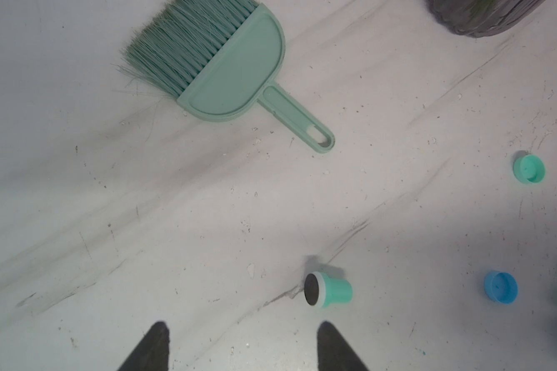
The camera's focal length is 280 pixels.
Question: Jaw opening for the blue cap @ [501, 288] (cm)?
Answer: About 3.2 cm, judging by the image.

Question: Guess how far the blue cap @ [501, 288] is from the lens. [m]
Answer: Around 0.257 m.

